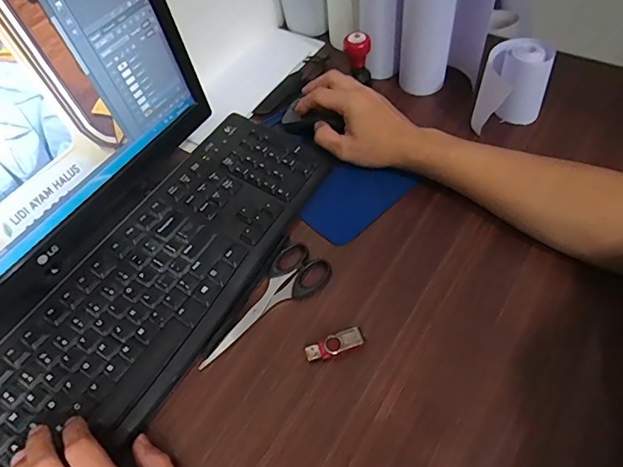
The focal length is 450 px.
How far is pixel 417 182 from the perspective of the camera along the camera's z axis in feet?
1.65

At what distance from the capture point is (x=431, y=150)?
1.562 feet

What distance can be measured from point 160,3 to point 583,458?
1.742 feet

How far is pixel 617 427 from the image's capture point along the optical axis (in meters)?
0.38

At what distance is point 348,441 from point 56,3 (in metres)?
0.40

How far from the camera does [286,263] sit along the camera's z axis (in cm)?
46.1

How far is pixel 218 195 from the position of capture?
495 millimetres

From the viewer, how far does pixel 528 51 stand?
0.48 meters

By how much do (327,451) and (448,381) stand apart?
120 mm

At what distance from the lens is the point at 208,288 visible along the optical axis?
437 mm

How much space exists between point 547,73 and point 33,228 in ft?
1.76

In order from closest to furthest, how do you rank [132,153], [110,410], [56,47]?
[56,47]
[110,410]
[132,153]

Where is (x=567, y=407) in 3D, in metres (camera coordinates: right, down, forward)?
(0.223, 0.151, 0.387)

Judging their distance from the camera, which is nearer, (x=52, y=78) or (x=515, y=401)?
(x=52, y=78)

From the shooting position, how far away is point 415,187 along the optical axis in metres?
0.50

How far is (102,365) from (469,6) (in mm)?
540

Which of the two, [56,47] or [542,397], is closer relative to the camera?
[56,47]

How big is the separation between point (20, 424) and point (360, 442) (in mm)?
277

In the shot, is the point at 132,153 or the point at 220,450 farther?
the point at 132,153

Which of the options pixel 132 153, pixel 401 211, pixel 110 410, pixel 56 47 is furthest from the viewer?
pixel 401 211

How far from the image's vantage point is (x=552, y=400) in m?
0.39

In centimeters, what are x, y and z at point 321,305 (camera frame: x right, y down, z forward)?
(1.0, 7.0, 43.7)

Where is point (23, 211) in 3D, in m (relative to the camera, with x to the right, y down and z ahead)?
(-0.232, -0.017, 0.370)
